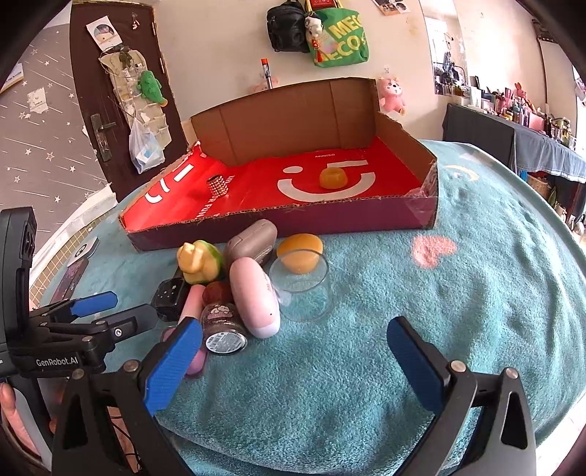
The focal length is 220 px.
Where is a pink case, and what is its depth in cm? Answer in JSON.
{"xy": [255, 298], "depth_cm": 12.5}
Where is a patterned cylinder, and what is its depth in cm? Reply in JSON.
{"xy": [216, 184], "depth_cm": 30.7}
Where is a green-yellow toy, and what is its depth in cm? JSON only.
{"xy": [149, 88], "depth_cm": 79.2}
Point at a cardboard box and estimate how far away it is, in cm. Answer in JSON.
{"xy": [271, 142], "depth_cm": 39.2}
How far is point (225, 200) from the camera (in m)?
0.305
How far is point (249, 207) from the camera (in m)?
0.272
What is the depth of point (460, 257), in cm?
15.4
